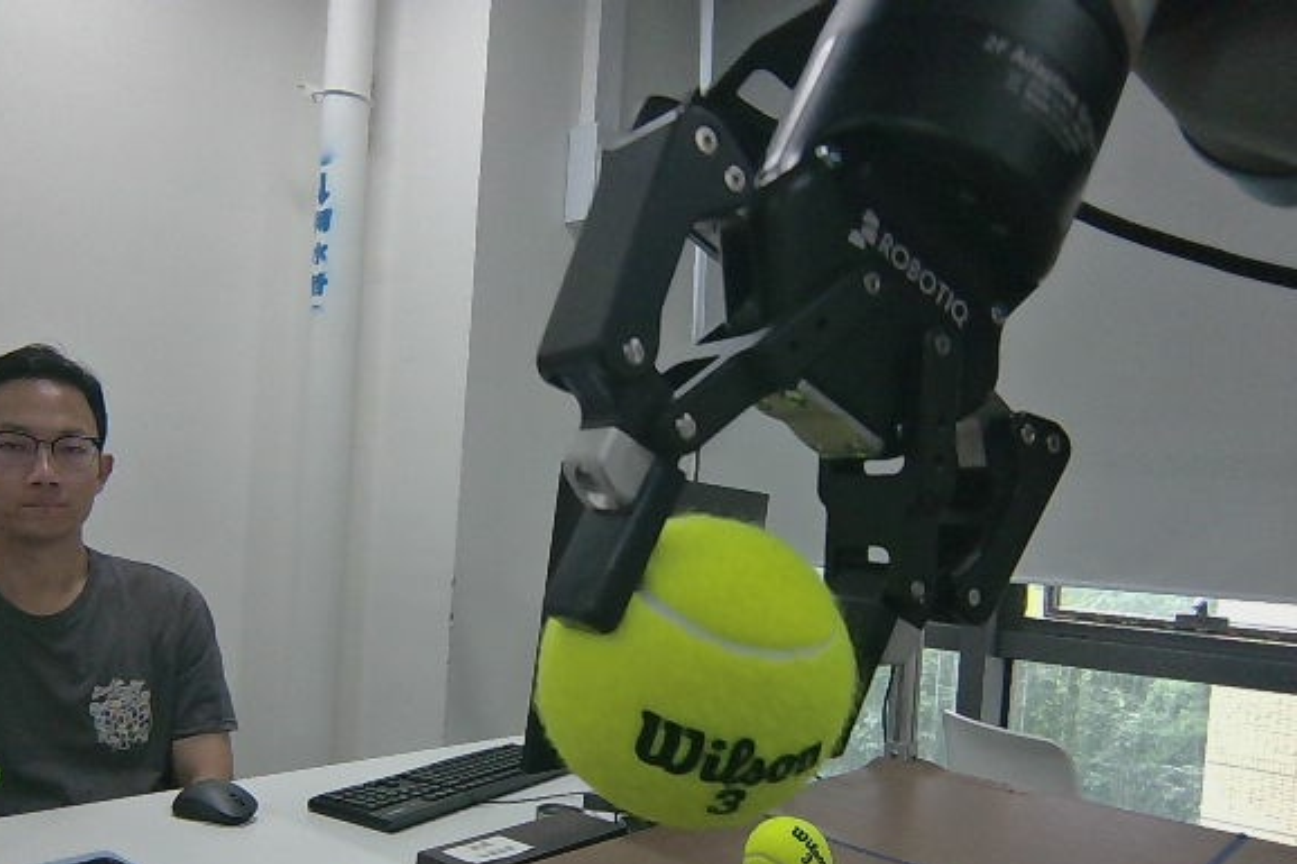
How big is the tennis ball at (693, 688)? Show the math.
Actual size: about 6.3 cm
Endpoints: (587, 778), (823, 581)
Size in pixels = sqrt((823 - 587)^2 + (778 - 581)^2) = 307 px
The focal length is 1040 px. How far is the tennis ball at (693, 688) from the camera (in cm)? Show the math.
Distance = focal length * actual size / size in pixels = 1040 * 6.3 / 307 = 21.3 cm
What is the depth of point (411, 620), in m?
2.476
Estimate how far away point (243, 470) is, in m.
2.543
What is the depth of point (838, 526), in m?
0.262
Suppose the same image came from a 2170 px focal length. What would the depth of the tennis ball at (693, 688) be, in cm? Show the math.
Distance = focal length * actual size / size in pixels = 2170 * 6.3 / 307 = 44.5 cm
